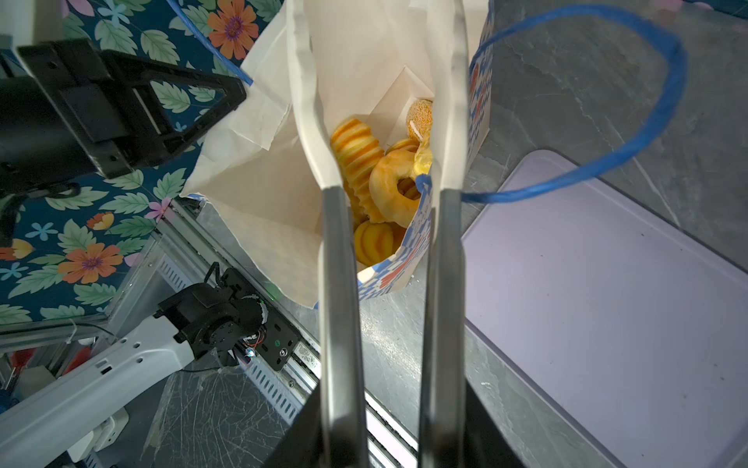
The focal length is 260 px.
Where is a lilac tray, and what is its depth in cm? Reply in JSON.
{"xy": [609, 307], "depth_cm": 35.0}
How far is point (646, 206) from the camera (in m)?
0.360
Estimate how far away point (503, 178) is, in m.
0.411
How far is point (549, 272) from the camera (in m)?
0.373
